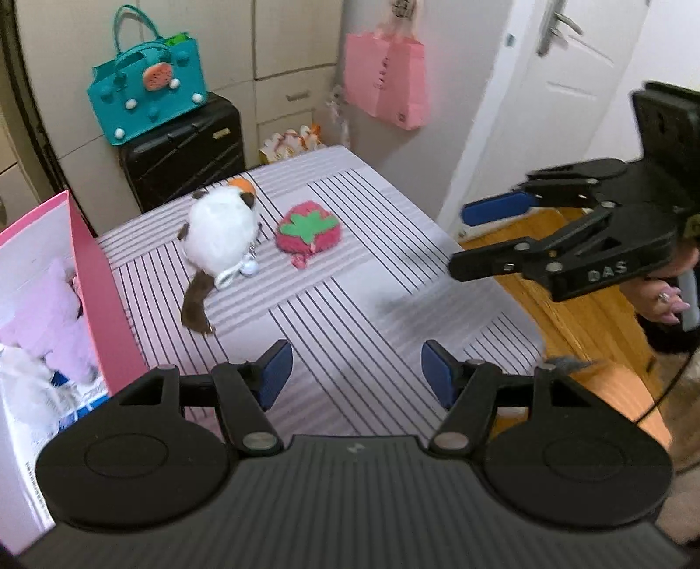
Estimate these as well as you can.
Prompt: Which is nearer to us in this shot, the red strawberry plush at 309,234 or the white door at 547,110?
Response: the red strawberry plush

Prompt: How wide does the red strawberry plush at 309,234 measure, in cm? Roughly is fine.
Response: around 6 cm

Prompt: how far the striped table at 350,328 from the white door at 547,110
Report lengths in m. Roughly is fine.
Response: around 1.05 m

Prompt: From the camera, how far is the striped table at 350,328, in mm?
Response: around 296 mm

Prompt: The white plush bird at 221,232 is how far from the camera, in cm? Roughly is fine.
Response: around 27 cm

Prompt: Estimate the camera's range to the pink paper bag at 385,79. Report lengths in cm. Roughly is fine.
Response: around 86 cm

